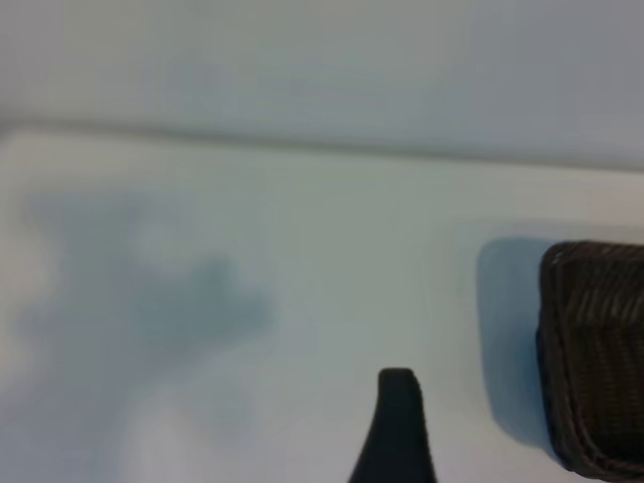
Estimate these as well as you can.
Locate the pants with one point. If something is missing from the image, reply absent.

absent

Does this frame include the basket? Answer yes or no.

Yes

